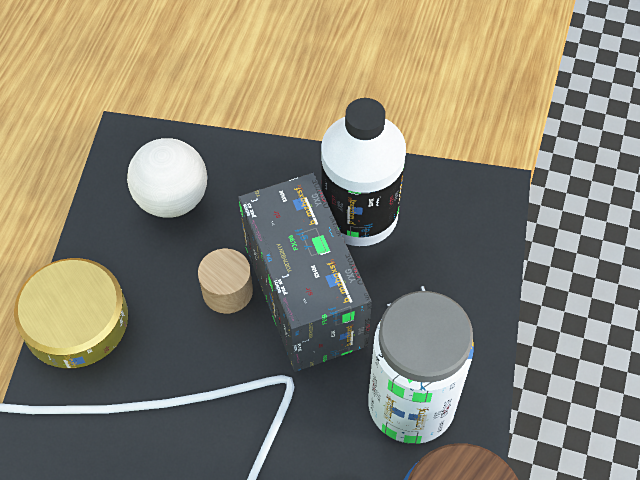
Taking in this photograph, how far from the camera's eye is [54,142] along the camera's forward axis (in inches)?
36.24

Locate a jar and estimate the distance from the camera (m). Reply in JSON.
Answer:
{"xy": [419, 366], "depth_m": 0.662}

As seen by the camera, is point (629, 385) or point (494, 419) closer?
point (494, 419)

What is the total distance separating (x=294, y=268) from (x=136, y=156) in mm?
180

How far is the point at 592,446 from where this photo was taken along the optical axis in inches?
65.77

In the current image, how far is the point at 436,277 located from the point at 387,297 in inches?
1.79

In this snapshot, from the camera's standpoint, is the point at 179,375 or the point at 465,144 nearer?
the point at 179,375

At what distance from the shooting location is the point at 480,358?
2.658ft

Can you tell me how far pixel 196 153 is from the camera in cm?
85.0

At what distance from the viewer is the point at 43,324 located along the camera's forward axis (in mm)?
788

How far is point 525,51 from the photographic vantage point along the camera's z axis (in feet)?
3.185

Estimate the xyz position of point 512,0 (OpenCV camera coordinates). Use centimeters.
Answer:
(19.0, -23.6, 100.3)

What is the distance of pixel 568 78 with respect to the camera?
205.3cm

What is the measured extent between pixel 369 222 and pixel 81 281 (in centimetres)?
23.5

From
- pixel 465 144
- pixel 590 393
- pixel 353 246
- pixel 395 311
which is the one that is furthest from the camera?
pixel 590 393

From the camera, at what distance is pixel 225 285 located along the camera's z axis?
2.643ft

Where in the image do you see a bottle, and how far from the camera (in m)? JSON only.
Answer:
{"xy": [363, 172], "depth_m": 0.773}

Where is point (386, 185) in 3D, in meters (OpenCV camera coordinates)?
(0.052, -0.042, 0.789)

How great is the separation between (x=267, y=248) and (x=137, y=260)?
0.145m
